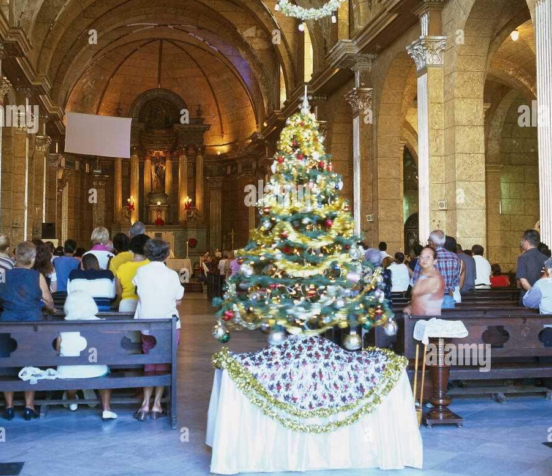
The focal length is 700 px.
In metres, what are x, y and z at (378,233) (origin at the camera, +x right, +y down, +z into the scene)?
(2.33, -0.11, 15.85)

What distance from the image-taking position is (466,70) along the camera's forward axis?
1195 centimetres

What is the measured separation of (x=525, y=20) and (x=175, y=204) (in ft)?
71.5

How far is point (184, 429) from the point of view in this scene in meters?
5.86

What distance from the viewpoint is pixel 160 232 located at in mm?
31385

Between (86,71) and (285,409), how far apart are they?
28.7m

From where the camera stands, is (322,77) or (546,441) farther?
(322,77)

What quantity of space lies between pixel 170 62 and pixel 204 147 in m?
4.35

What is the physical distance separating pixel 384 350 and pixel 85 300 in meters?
3.06

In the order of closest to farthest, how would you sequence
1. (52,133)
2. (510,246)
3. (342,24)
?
(342,24), (510,246), (52,133)

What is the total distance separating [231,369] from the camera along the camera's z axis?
469 cm

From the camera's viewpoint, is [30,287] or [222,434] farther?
[30,287]

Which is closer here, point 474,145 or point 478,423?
point 478,423

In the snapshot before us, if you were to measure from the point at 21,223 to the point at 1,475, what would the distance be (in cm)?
1551

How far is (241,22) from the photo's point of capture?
26452 millimetres

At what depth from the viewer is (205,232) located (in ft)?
107

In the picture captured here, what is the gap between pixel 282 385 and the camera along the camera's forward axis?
4710mm

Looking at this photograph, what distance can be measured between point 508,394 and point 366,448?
3010 millimetres

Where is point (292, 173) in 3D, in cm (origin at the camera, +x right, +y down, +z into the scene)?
(12, -47, 507)

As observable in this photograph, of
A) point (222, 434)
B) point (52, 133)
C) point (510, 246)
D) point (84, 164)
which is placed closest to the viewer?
point (222, 434)

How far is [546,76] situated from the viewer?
29.2 ft

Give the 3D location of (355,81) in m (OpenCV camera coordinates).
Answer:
(1.95, -3.82, 16.95)

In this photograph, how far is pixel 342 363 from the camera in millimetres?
4816
